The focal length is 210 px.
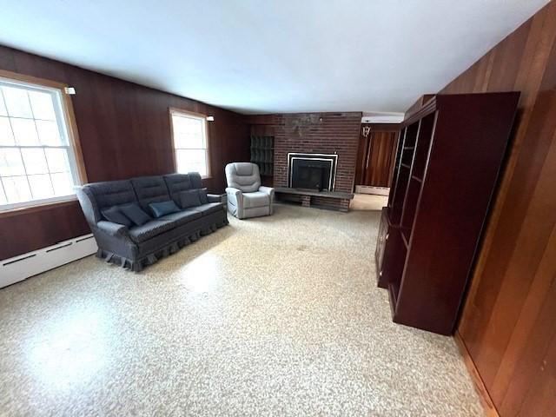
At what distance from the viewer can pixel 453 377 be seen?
1.38 meters

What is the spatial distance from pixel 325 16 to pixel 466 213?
162 centimetres

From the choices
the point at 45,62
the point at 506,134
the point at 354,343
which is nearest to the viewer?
the point at 506,134

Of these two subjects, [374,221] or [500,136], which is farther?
[374,221]

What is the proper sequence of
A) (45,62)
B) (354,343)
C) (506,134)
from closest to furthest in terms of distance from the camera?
(506,134) < (354,343) < (45,62)

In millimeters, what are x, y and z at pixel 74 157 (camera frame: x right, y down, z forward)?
(-2490, -621, 2607)

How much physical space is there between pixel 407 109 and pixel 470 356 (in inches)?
173

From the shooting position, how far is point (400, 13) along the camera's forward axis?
4.37ft

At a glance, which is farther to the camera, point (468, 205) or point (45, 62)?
point (45, 62)

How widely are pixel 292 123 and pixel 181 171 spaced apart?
115 inches

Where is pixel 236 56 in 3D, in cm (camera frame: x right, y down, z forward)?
(-40, -148, 207)

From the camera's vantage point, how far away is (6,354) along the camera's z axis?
1449mm

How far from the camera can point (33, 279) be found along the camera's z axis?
226 cm

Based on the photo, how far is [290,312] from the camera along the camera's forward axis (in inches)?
74.7

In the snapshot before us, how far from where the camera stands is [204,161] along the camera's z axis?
4.78 meters

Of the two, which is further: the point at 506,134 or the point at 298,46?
the point at 298,46

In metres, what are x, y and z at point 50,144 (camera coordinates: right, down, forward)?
(-2.60, -0.73, 2.44)

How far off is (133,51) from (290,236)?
2945 millimetres

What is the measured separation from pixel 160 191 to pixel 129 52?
1839mm

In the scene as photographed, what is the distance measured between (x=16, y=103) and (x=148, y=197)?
155 cm

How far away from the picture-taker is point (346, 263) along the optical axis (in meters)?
2.73

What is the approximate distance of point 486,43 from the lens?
1618 mm

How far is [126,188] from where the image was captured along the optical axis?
2932 millimetres
